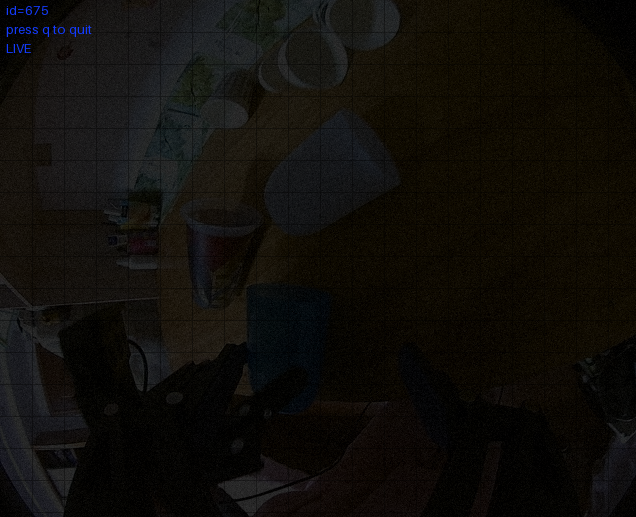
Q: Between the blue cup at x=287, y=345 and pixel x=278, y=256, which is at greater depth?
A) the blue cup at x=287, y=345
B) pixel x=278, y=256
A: B) pixel x=278, y=256
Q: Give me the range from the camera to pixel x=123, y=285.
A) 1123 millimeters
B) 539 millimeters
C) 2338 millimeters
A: B) 539 millimeters
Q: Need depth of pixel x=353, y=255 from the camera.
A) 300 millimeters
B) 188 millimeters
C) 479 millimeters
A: B) 188 millimeters
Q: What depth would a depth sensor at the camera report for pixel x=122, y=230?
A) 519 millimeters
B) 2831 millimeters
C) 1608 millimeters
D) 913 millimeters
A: A) 519 millimeters
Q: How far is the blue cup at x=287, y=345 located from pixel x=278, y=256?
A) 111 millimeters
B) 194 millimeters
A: A) 111 millimeters
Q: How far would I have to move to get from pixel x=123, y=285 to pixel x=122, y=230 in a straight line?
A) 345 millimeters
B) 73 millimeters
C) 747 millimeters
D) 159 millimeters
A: D) 159 millimeters
